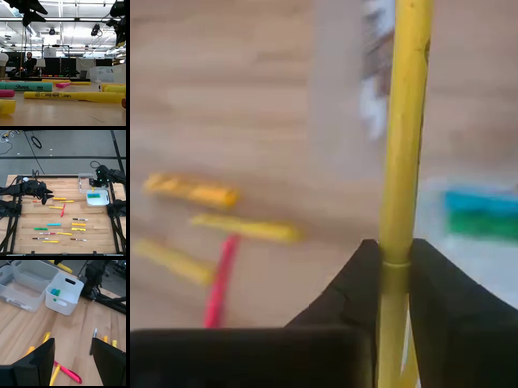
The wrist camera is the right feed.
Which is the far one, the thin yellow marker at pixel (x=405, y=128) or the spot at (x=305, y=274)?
the spot at (x=305, y=274)
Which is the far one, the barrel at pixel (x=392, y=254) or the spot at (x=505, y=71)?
the spot at (x=505, y=71)
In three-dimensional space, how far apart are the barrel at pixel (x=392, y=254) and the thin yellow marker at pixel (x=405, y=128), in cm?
~3.4 centimeters
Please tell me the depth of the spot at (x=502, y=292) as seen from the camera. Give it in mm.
~252 millimeters
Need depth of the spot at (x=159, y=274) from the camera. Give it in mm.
~458 millimeters
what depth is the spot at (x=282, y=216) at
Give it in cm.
~35.2 centimeters
